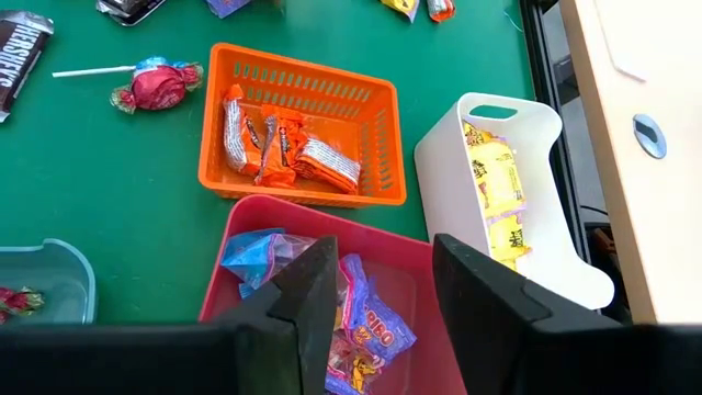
Measured from the camera, pixel (293,192) is 25cm away.
The distance from pixel (494,122) to pixel (49,29) is 38cm.
Checking pixel (308,257) against pixel (127,349), the one with less depth is pixel (127,349).
